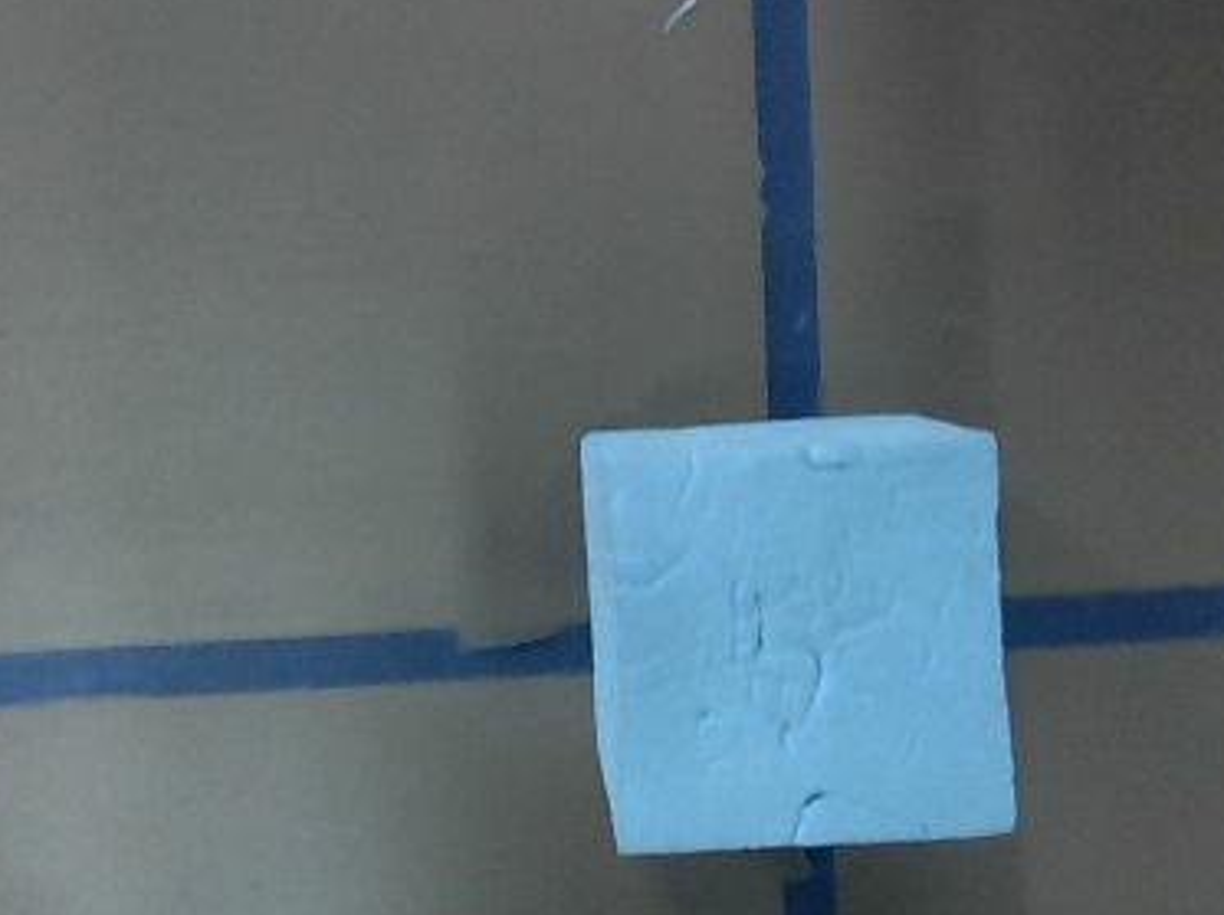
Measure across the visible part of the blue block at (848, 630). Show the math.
Real size ≈ 5.9 cm
Edges: (594, 643), (997, 623)
Size in pixels = √((997 − 594)² + (643 − 623)²) = 403 px
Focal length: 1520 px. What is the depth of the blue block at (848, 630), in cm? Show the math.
Depth = focal length × real size ÷ size in pixels = 1520 × 5.9 ÷ 403 = 22.3 cm
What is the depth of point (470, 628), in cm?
28.5
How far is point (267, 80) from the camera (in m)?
0.27
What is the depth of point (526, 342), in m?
0.28
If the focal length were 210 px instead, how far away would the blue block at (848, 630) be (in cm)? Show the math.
Depth = focal length × real size ÷ size in pixels = 210 × 5.9 ÷ 403 = 3.1 cm
